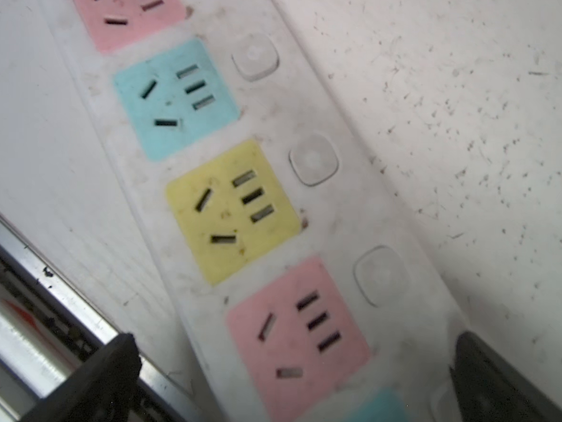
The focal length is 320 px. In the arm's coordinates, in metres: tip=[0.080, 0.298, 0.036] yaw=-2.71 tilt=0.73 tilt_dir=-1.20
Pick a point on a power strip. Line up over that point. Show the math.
Power strip: pixel (324, 323)
Going straight down, the gripper lands at: (292, 345)
Gap right in the picture ≈ 0.010 m
Gap up in the picture ≈ 0.005 m
Picture right, in the arm's axes = (cos(yaw), sin(yaw)) = (cos(-2.71), sin(-2.71)) = (-0.908, -0.418)
Picture up, in the arm's axes = (-sin(yaw), cos(yaw)) = (0.418, -0.908)
Move = gap right × picture right + gap up × picture up = 0.010 × (-0.908, -0.418) + 0.005 × (0.418, -0.908) = (-0.007, -0.009) m
Target = tip + move = (0.080, 0.298) + (-0.007, -0.009) = (0.073, 0.289) m
Length of the move = √((-0.007)² + (-0.009)²) = 0.011 m
Lined up already (within 0.02 m)? 0.011 < 0.02, so yes
